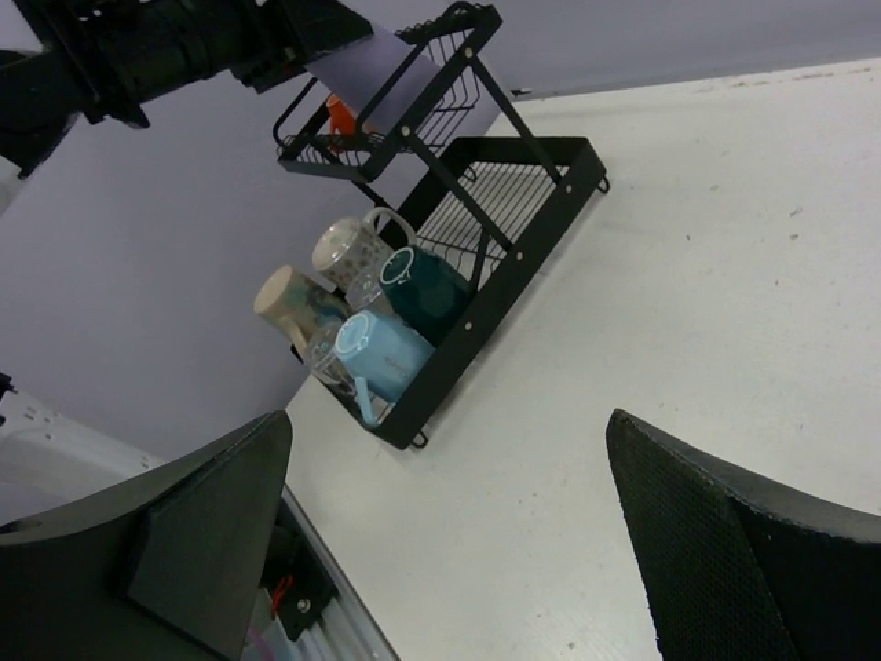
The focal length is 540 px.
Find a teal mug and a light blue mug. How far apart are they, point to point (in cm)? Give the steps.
Teal mug: at (430, 295), depth ≈ 55.7 cm
Light blue mug: at (383, 354), depth ≈ 54.0 cm
Gap across the image ≈ 7.6 cm
Depth gap = 55.7 - 54.0 = 1.7 cm
Straight-line distance = sqrt(gap across the image^2 + depth gap^2) = sqrt(7.6^2 + 1.7^2) = 7.8 cm
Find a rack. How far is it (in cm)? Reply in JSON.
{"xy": [497, 200], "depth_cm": 74.1}
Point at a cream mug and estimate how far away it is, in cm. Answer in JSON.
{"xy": [350, 247], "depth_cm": 66.8}
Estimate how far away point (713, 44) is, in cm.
62.9
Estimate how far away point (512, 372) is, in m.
0.573
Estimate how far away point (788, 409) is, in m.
0.381
